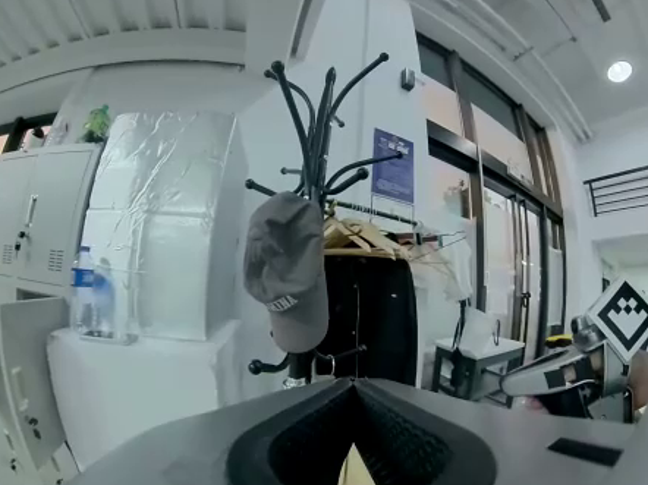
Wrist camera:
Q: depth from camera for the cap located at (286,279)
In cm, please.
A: Roughly 33.3 cm.
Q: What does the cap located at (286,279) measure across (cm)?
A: Roughly 12.4 cm.
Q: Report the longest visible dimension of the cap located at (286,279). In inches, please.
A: Roughly 10.8 in.
